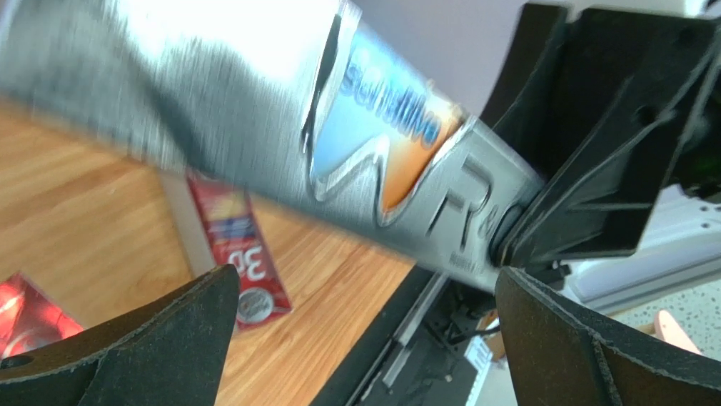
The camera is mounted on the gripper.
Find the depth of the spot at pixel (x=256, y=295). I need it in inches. 15.1
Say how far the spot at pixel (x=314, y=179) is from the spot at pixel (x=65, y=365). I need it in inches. 2.5
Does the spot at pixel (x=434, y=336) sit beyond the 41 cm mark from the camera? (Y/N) Y
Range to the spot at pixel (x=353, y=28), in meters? 0.108
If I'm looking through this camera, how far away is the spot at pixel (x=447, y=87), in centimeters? 81.2
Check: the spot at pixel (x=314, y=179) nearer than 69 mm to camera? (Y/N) N
